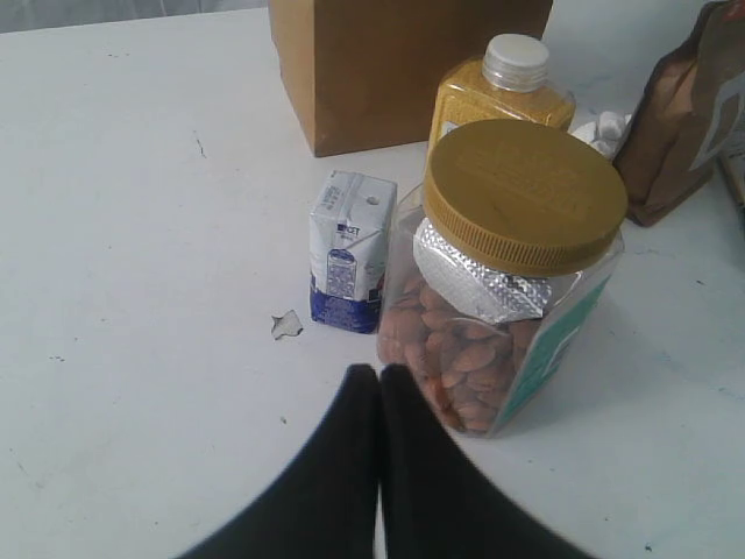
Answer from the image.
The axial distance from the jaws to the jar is 0.126 m.
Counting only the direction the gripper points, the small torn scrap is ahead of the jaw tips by 0.243 m.
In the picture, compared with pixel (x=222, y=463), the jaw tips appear higher.
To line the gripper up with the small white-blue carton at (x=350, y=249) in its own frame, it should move 0.013 m to the left and 0.041 m down.
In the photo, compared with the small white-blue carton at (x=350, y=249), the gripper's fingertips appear lower.
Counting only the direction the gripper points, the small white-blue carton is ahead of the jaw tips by 0.207 m.
